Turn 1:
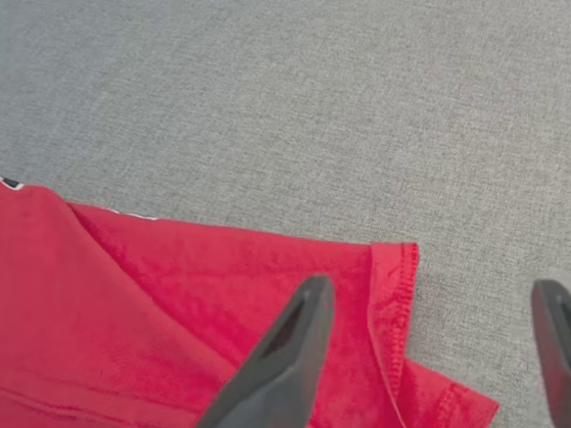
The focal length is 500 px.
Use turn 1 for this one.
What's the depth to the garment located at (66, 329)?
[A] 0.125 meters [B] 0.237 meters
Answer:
B
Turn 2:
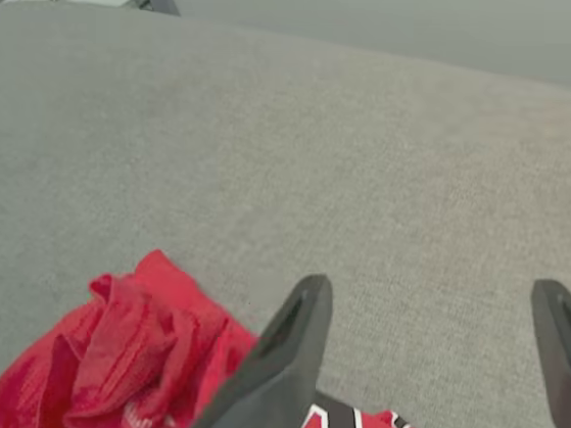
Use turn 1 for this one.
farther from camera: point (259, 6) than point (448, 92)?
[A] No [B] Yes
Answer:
B
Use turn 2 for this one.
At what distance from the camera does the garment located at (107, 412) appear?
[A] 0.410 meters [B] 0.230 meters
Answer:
B
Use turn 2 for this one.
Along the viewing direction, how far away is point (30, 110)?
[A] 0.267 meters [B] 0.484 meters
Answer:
B
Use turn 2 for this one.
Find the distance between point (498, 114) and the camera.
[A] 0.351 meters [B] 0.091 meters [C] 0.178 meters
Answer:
A
